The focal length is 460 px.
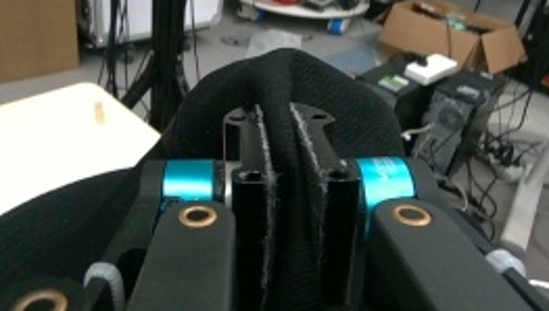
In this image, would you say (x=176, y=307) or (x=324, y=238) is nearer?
(x=176, y=307)

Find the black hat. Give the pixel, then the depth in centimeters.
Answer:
[287,128], 11.5 centimeters

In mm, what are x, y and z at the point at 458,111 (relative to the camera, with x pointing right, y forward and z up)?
(598, 1552, 147)

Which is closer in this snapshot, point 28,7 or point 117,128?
point 117,128

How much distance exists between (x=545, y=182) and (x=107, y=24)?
1886mm

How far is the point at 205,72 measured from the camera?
2.221 meters

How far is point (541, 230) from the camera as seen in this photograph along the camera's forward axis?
1.559 metres

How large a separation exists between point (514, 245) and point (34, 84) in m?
1.870

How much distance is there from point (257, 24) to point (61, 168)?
2506mm

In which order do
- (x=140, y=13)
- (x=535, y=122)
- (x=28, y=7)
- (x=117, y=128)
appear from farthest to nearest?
(x=535, y=122) → (x=140, y=13) → (x=28, y=7) → (x=117, y=128)

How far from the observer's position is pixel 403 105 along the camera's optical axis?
1501 mm

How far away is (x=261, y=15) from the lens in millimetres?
2922

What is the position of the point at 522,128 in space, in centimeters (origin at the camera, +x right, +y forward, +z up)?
(111.2, 216.0, 12.8)

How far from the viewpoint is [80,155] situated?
534 mm

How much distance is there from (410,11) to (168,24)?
60.75 inches

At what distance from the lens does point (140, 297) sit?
0.054m

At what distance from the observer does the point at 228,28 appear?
272.8 cm

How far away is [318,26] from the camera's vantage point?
2935mm
